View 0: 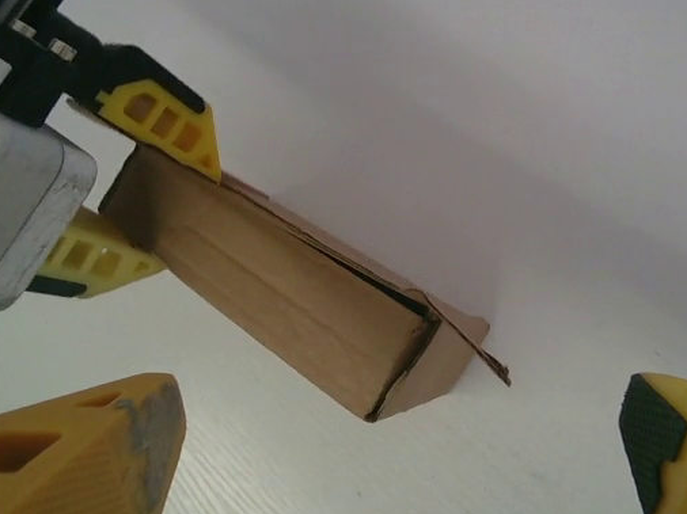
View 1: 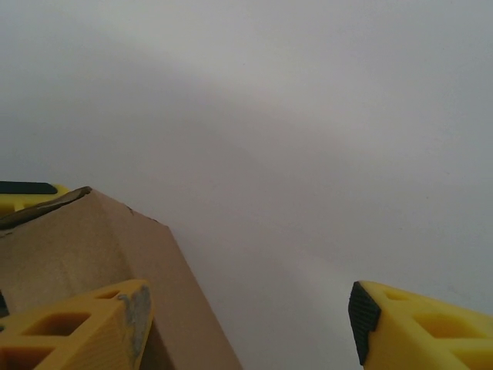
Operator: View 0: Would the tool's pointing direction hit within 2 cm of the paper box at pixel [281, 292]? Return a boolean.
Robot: False
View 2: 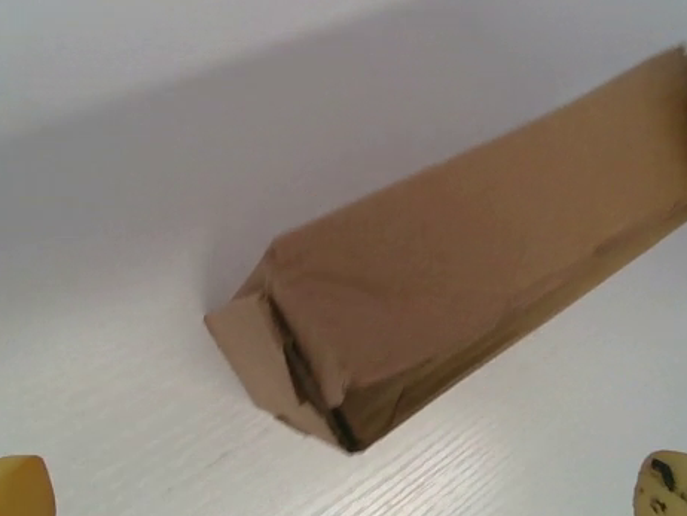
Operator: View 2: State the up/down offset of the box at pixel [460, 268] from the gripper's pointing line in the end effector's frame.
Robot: Should be 1.2 cm up.
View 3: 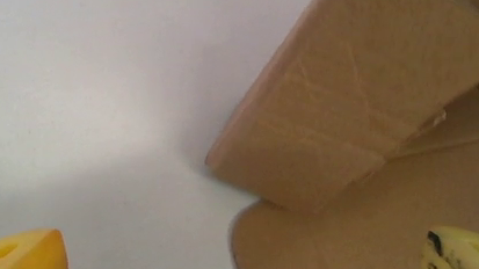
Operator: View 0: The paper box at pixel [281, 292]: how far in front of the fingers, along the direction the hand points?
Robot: Estimated 8.3 cm.
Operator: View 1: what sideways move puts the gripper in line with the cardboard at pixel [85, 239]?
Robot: About 6.0 cm left, I think.
